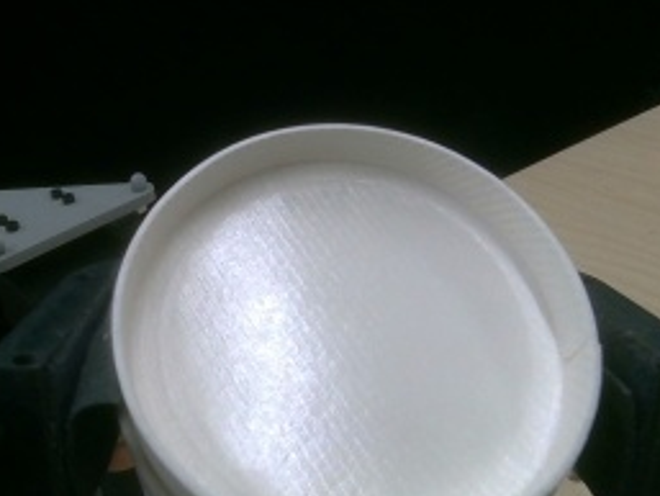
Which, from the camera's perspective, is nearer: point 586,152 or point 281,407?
point 281,407

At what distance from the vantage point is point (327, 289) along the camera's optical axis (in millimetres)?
85

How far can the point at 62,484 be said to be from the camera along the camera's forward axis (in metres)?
0.07

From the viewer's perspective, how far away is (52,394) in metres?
0.06

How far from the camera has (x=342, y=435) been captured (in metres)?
0.07

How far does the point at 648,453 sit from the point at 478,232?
3.8 cm

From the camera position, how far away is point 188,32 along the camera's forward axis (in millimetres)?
794

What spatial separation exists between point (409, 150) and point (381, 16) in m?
0.91

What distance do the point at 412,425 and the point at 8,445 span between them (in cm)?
5.2

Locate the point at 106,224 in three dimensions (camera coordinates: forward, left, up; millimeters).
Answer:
(190, 79, 8)

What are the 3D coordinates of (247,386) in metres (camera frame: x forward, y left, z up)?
(0.076, 0.011, -0.019)

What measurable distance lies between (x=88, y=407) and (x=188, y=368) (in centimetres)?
1.4

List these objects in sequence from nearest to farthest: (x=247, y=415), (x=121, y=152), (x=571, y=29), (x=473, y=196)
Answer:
(x=247, y=415) < (x=473, y=196) < (x=121, y=152) < (x=571, y=29)

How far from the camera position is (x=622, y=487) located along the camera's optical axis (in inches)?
3.12

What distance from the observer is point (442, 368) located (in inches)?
3.20

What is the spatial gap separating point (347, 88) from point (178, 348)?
0.91 meters

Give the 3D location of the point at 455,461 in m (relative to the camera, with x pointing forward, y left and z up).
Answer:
(0.074, -0.016, -0.028)

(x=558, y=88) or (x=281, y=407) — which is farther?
(x=558, y=88)

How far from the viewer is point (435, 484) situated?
72mm

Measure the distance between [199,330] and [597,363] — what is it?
0.178 ft

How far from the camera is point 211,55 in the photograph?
0.82 m

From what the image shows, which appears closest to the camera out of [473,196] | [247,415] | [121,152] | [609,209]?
[247,415]

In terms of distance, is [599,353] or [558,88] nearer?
[599,353]
